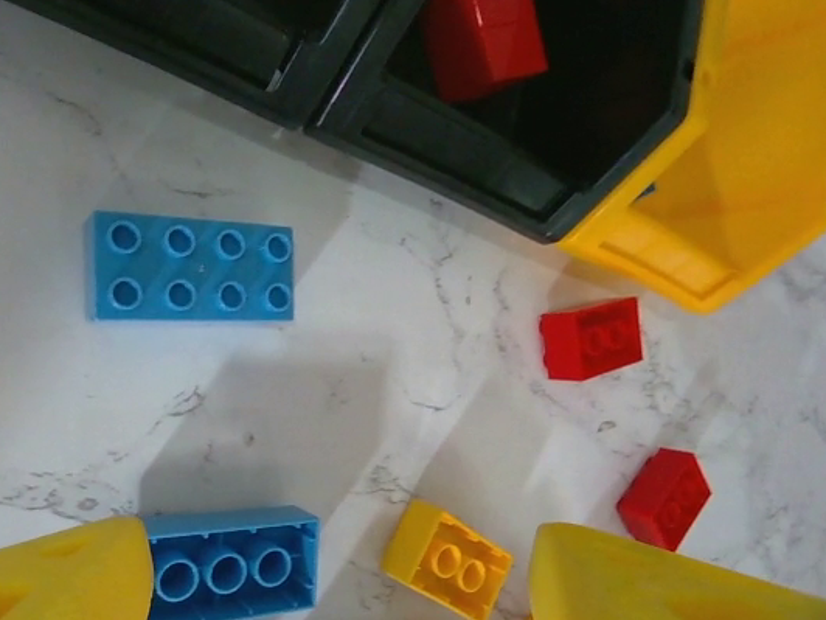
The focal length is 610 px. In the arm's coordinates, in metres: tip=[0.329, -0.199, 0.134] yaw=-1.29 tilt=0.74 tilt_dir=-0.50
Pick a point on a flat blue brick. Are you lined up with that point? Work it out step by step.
Flat blue brick: at (193, 268)
Going straight down, the gripper lands at: (140, 444)
Offset right in the image ≈ 0.010 m
Offset up in the image ≈ 0.057 m
Image right, in the arm's axes = (cos(yaw), sin(yaw)) = (cos(-1.29), sin(-1.29)) = (0.277, -0.961)
Image up, in the arm's axes = (-sin(yaw), cos(yaw)) = (0.961, 0.277)
Move = offset right × image right + offset up × image up = 0.010 × (0.277, -0.961) + 0.057 × (0.961, 0.277) = (0.058, 0.006) m
Goal = tip + move = (0.329, -0.199) + (0.058, 0.006) = (0.387, -0.193) m
Length of the move = √(0.058² + 0.006²) = 0.058 m
Lined up (within 0.02 m)? 0.058 ≥ 0.02, so no
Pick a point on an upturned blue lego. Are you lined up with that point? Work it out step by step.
Upturned blue lego: at (230, 572)
Going straight down, the gripper lands at: (140, 444)
Offset right in the image ≈ 0.024 m
Offset up in the image ≈ -0.040 m
Image right, in the arm's axes = (cos(yaw), sin(yaw)) = (cos(-1.29), sin(-1.29)) = (0.277, -0.961)
Image up, in the arm's axes = (-sin(yaw), cos(yaw)) = (0.961, 0.277)
Move = offset right × image right + offset up × image up = 0.024 × (0.277, -0.961) + (-0.040) × (0.961, 0.277) = (-0.032, -0.034) m
Goal = tip + move = (0.329, -0.199) + (-0.032, -0.034) = (0.297, -0.233) m
Length of the move = √((-0.032)² + (-0.034)²) = 0.047 m
Lined up (within 0.02 m)? 0.047 ≥ 0.02, so no
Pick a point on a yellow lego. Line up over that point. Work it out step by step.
Yellow lego: at (449, 563)
Going straight down, the gripper lands at: (140, 444)
Offset right in the image ≈ 0.117 m
Offset up in the image ≈ -0.053 m
Image right, in the arm's axes = (cos(yaw), sin(yaw)) = (cos(-1.29), sin(-1.29)) = (0.277, -0.961)
Image up, in the arm's axes = (-sin(yaw), cos(yaw)) = (0.961, 0.277)
Move = offset right × image right + offset up × image up = 0.117 × (0.277, -0.961) + (-0.053) × (0.961, 0.277) = (-0.019, -0.127) m
Goal = tip + move = (0.329, -0.199) + (-0.019, -0.127) = (0.310, -0.326) m
Length of the move = √((-0.019)² + (-0.127)²) = 0.128 m
Lined up to begin with (within 0.02 m)? 0.128 ≥ 0.02, so no
